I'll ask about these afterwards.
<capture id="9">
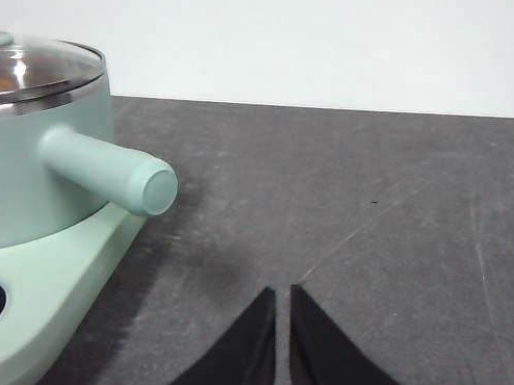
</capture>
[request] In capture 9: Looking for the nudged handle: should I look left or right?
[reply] left
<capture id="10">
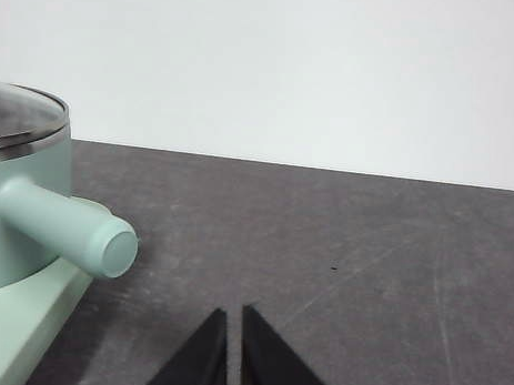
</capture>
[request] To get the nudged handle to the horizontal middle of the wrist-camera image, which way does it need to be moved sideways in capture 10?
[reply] right
